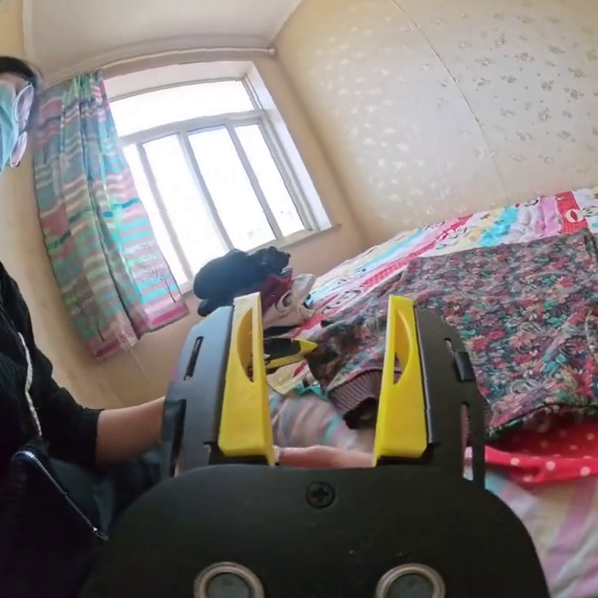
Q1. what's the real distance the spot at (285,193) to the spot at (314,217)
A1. Somewhere around 14.7 inches.

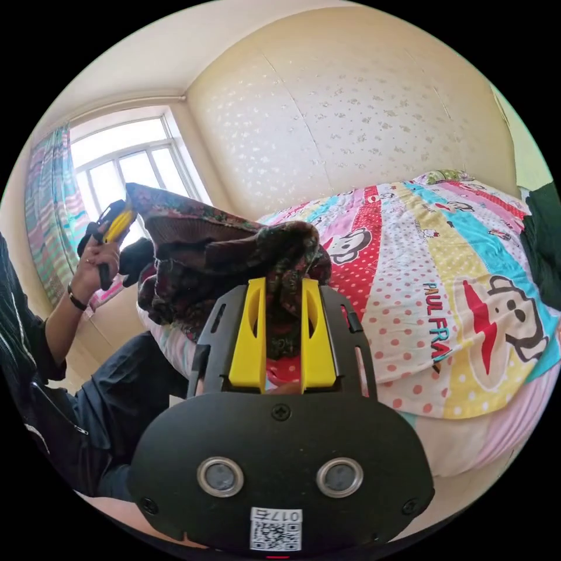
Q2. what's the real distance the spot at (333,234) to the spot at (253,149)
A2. Somewhere around 70.0 inches.

